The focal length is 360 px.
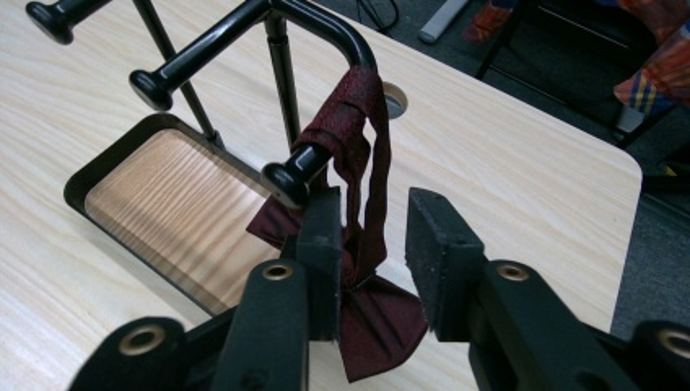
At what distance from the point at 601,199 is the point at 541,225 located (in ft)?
0.230

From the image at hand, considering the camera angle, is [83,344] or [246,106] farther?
[246,106]

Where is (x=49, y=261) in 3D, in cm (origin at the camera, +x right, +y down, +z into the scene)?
(-21.5, 4.9, 25.6)

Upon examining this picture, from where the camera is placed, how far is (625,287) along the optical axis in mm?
934

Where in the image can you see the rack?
[314, 25]

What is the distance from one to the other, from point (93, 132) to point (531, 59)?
4.520 feet

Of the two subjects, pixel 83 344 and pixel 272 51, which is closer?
pixel 272 51

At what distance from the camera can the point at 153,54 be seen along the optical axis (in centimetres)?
35.4

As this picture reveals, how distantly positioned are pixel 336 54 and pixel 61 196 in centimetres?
27.9

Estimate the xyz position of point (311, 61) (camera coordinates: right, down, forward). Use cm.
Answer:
(-3.4, -13.9, 36.6)

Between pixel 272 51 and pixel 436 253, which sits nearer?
pixel 436 253

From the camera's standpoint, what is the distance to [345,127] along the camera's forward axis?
82 millimetres

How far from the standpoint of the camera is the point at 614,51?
79.2cm

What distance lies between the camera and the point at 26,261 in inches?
10.05

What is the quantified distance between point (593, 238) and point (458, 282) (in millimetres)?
294

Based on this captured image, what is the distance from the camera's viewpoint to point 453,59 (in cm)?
122.6

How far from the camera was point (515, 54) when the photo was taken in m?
1.270

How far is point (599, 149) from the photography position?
34.5 centimetres
